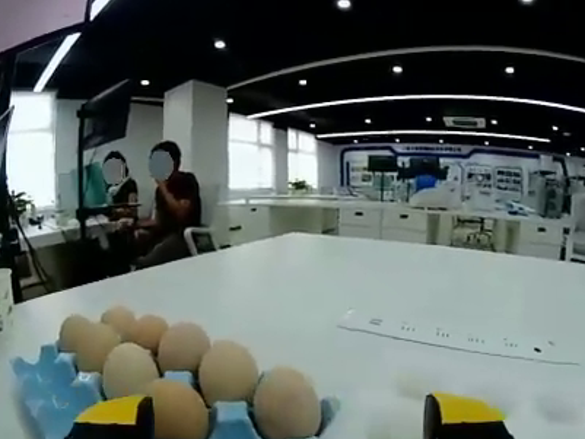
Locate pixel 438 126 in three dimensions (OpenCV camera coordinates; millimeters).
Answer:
(2982, -2000, 5666)

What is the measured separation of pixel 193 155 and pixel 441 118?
4781mm

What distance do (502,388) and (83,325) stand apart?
36.0 centimetres

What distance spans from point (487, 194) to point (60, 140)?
555.0cm

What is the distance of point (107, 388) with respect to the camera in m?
0.147

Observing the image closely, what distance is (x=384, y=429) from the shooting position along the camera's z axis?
0.436 feet

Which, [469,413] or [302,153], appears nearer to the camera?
[469,413]

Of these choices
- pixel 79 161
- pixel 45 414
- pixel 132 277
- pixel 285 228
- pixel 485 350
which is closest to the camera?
pixel 45 414

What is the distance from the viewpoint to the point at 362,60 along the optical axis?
394.0 cm

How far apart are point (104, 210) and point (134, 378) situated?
62.08 inches

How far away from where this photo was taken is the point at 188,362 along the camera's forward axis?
184mm

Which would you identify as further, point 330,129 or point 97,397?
point 330,129

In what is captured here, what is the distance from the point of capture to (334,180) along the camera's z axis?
645.2 cm

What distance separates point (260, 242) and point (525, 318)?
0.734 m

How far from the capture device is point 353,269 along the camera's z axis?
0.593 metres

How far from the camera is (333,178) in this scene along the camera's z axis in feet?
21.145

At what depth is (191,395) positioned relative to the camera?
13.5cm

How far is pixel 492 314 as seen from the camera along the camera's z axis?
0.341 meters

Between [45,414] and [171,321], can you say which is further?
[171,321]

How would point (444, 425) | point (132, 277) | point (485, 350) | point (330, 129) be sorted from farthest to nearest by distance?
point (330, 129) → point (132, 277) → point (485, 350) → point (444, 425)

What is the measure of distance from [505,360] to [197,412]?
283mm

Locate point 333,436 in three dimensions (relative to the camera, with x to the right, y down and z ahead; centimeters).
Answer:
(2.2, 11.2, 13.0)

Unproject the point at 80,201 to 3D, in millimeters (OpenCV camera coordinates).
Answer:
(-1159, -132, 1410)
